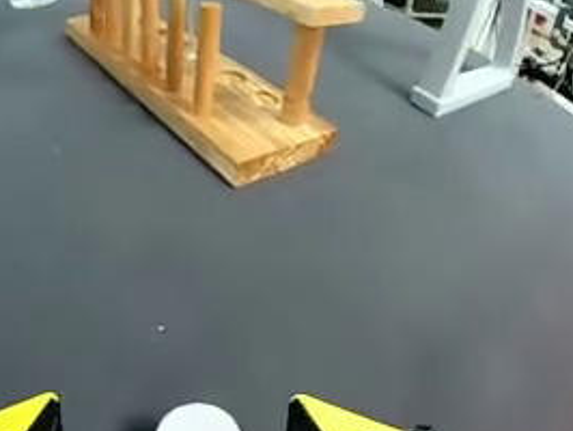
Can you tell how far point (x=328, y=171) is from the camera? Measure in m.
about 0.24 m

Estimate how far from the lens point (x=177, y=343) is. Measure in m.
about 0.15 m

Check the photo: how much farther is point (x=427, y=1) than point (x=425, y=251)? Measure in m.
about 2.91 m

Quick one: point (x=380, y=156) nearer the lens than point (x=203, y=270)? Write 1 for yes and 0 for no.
0

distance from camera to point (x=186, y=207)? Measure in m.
about 0.20 m

